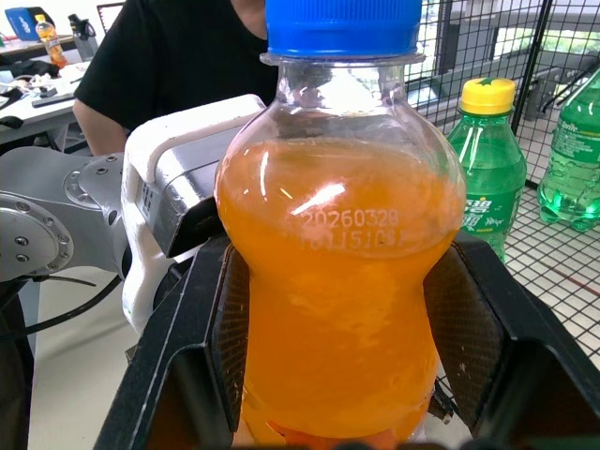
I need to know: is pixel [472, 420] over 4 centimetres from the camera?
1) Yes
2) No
1
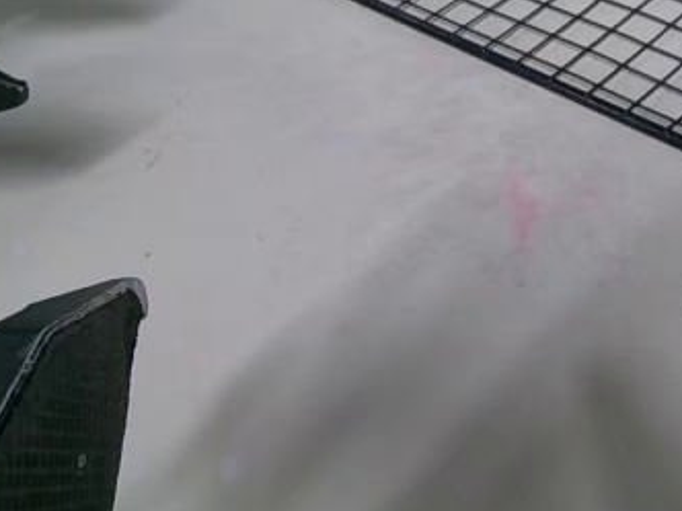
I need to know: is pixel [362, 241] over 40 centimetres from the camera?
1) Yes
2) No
2
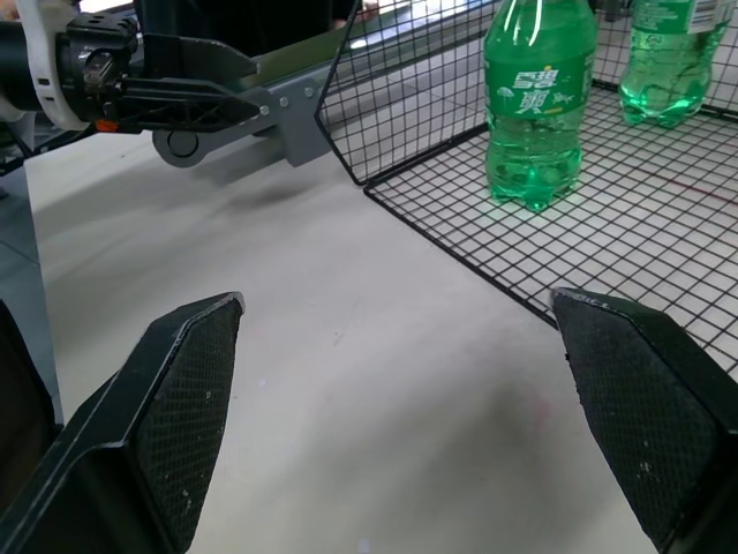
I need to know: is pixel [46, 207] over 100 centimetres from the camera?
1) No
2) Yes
1
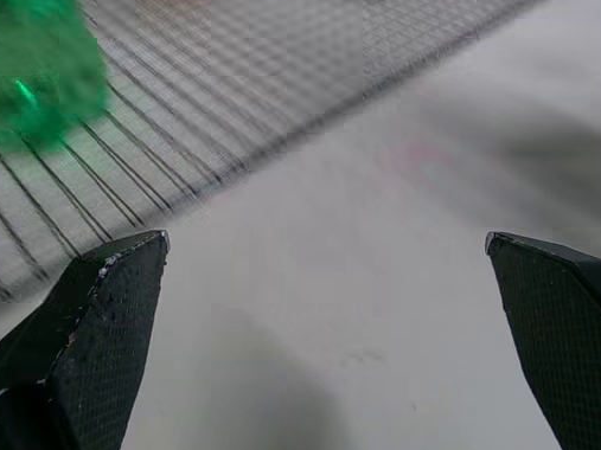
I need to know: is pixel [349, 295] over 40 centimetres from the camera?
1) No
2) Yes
1
